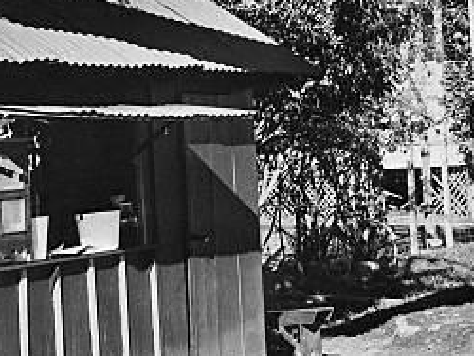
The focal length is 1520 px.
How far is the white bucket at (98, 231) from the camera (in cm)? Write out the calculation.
Edge pixels: (77, 230), (120, 230)
True size ≈ 28.6 cm
Size in the image = 120 − 77 = 43 px
Depth = focal length × true size ÷ size in the image = 1520 × 28.6 ÷ 43 = 1011.0 cm
